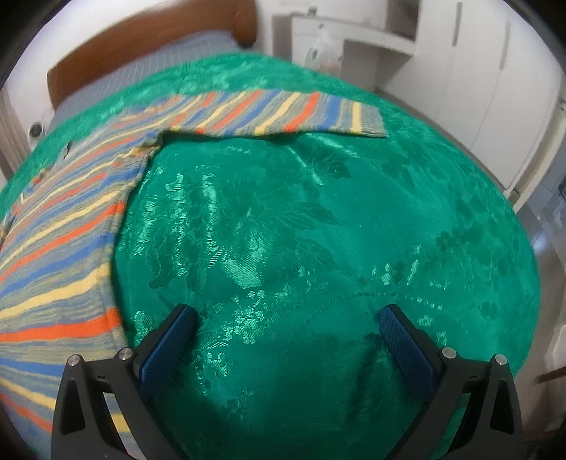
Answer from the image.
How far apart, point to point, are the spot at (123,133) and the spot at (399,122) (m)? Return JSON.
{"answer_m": 0.369}
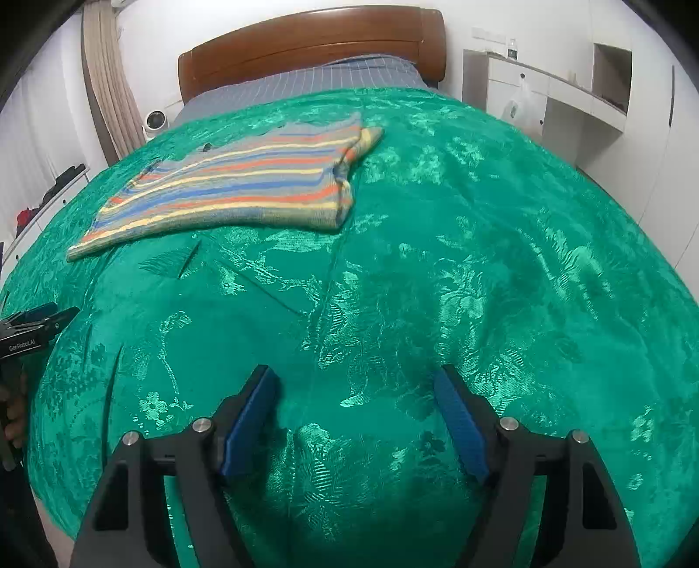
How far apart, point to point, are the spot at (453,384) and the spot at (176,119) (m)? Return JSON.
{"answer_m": 1.824}
